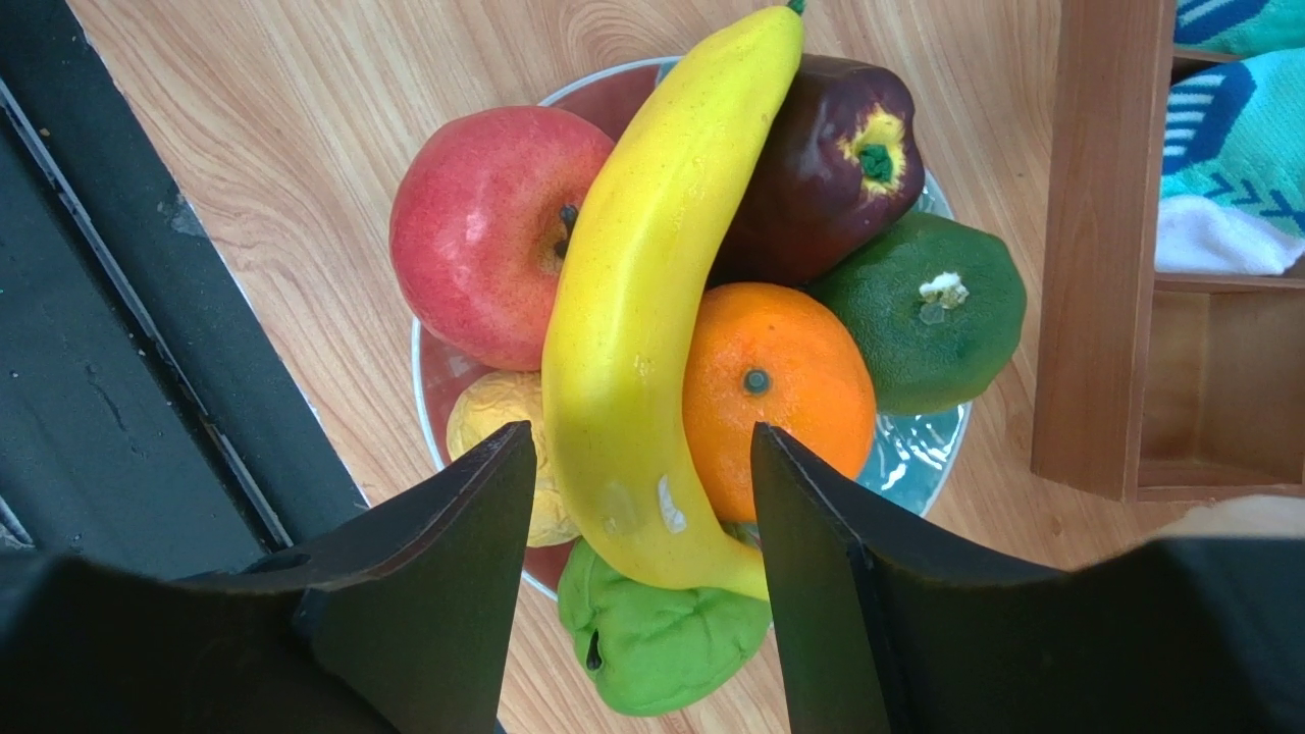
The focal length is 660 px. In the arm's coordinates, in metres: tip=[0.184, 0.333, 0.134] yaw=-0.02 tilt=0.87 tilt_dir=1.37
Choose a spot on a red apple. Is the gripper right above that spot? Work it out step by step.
Red apple: at (505, 166)
Spot straight below the gripper: (636, 436)
Error right in the image ≈ -0.030 m
Error up in the image ≈ 0.067 m
Image right, in the arm's axes = (cos(yaw), sin(yaw)) = (cos(-0.02), sin(-0.02)) = (1.000, -0.020)
Image up, in the arm's axes = (-sin(yaw), cos(yaw)) = (0.020, 1.000)
Move = error right * image right + error up * image up = -0.030 * (1.000, -0.020) + 0.067 * (0.020, 1.000) = (-0.029, 0.068) m
Target = tip + move = (0.184, 0.333) + (-0.029, 0.068) = (0.155, 0.401) m
Distance to move = sqrt((-0.029)^2 + 0.068^2) = 0.074 m
Lined up (within 0.02 m)? 0.074 >= 0.02, so no
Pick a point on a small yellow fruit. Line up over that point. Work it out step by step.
Small yellow fruit: at (501, 399)
Spot straight below the gripper: (636, 436)
Error right in the image ≈ -0.033 m
Error up in the image ≈ 0.005 m
Image right, in the arm's axes = (cos(yaw), sin(yaw)) = (cos(-0.02), sin(-0.02)) = (1.000, -0.020)
Image up, in the arm's axes = (-sin(yaw), cos(yaw)) = (0.020, 1.000)
Move = error right * image right + error up * image up = -0.033 * (1.000, -0.020) + 0.005 * (0.020, 1.000) = (-0.033, 0.006) m
Target = tip + move = (0.184, 0.333) + (-0.033, 0.006) = (0.151, 0.339) m
Distance to move = sqrt((-0.033)^2 + 0.006^2) = 0.034 m
Lined up before moving (within 0.02 m)? 0.034 >= 0.02, so no
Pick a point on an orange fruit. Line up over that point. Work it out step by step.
Orange fruit: at (777, 370)
Spot straight below the gripper: (636, 436)
Error right in the image ≈ 0.041 m
Error up in the image ≈ 0.014 m
Image right, in the arm's axes = (cos(yaw), sin(yaw)) = (cos(-0.02), sin(-0.02)) = (1.000, -0.020)
Image up, in the arm's axes = (-sin(yaw), cos(yaw)) = (0.020, 1.000)
Move = error right * image right + error up * image up = 0.041 * (1.000, -0.020) + 0.014 * (0.020, 1.000) = (0.041, 0.013) m
Target = tip + move = (0.184, 0.333) + (0.041, 0.013) = (0.225, 0.346) m
Distance to move = sqrt(0.041^2 + 0.013^2) = 0.043 m
Lined up before moving (within 0.02 m)? 0.043 >= 0.02, so no
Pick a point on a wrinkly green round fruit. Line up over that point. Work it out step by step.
Wrinkly green round fruit: at (926, 297)
Spot straight below the gripper: (636, 436)
Error right in the image ≈ 0.102 m
Error up in the image ≈ 0.036 m
Image right, in the arm's axes = (cos(yaw), sin(yaw)) = (cos(-0.02), sin(-0.02)) = (1.000, -0.020)
Image up, in the arm's axes = (-sin(yaw), cos(yaw)) = (0.020, 1.000)
Move = error right * image right + error up * image up = 0.102 * (1.000, -0.020) + 0.036 * (0.020, 1.000) = (0.103, 0.034) m
Target = tip + move = (0.184, 0.333) + (0.103, 0.034) = (0.287, 0.367) m
Distance to move = sqrt(0.103^2 + 0.034^2) = 0.108 m
Lined up before moving (within 0.02 m)? 0.108 >= 0.02, so no
